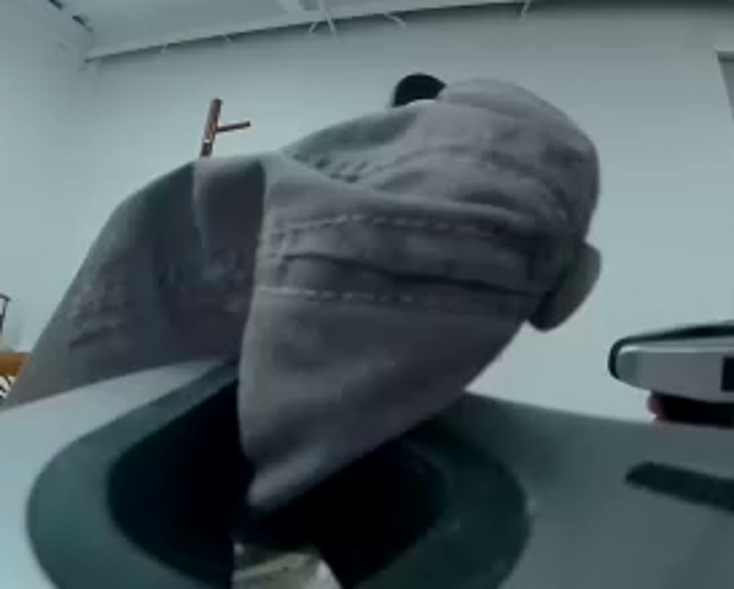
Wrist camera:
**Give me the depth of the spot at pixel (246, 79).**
2.10 metres

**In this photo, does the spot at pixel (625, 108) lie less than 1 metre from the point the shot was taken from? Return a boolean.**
False

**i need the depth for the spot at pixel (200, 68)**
2.17 metres

